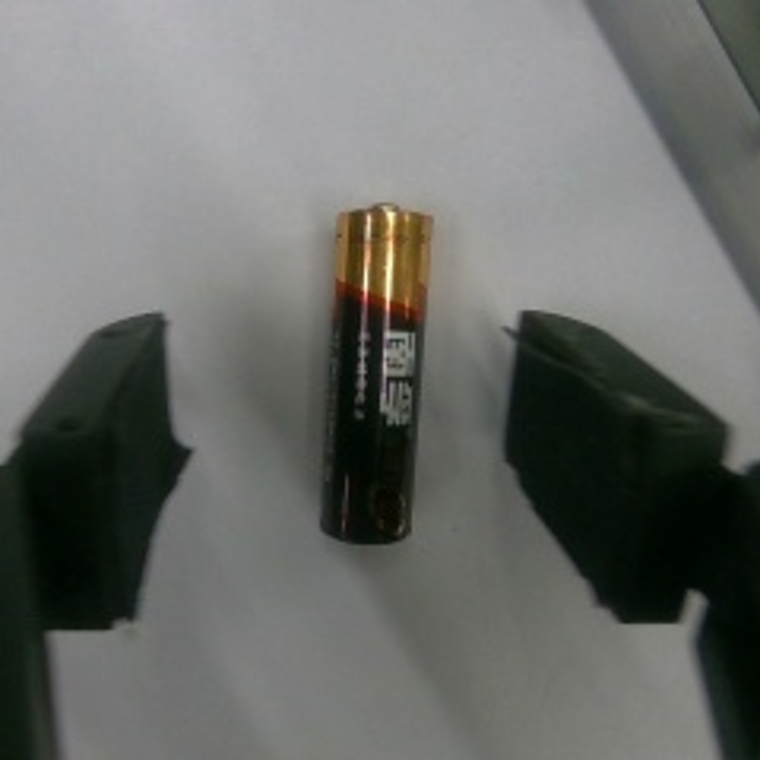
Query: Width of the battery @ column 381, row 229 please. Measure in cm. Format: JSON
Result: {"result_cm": 1.3}
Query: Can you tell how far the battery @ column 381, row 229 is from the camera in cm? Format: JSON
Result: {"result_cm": 9.9}
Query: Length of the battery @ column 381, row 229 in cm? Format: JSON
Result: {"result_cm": 5.0}
